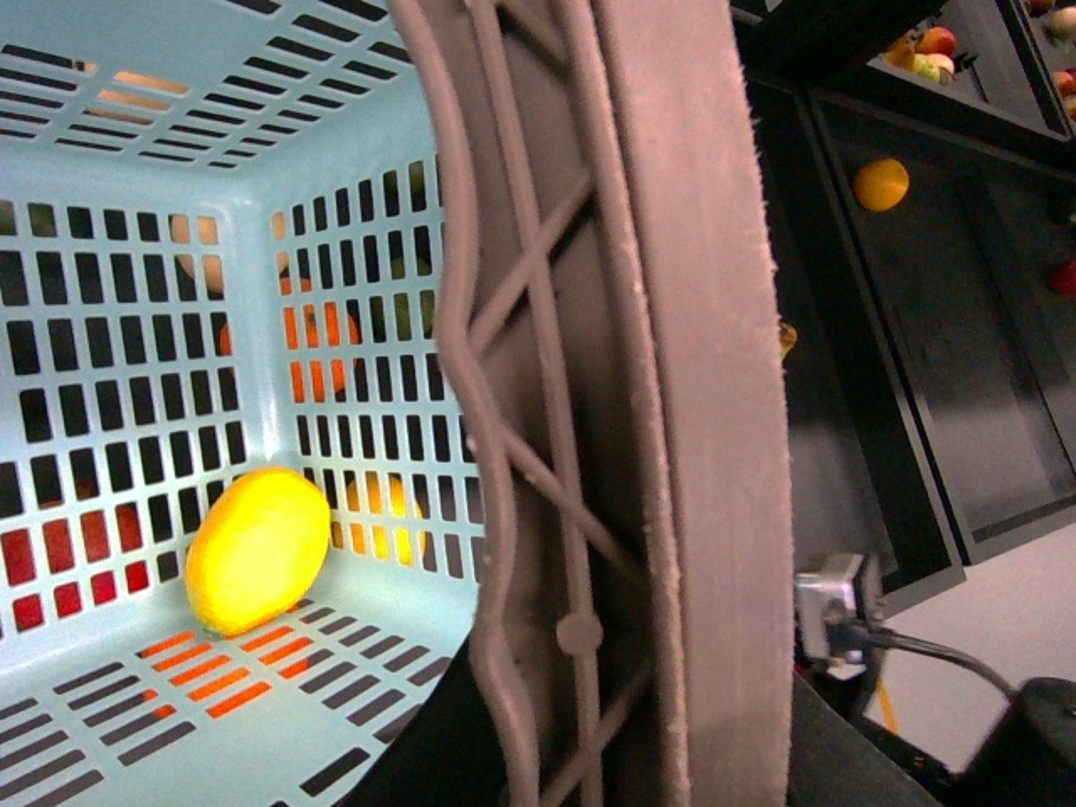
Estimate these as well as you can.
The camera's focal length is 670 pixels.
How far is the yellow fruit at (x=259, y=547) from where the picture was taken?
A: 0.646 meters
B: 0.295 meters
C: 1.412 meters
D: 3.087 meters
B
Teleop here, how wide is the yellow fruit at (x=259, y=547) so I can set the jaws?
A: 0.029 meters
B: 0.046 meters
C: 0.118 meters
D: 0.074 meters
D
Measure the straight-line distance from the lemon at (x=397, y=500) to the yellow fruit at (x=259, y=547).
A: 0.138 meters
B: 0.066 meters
B
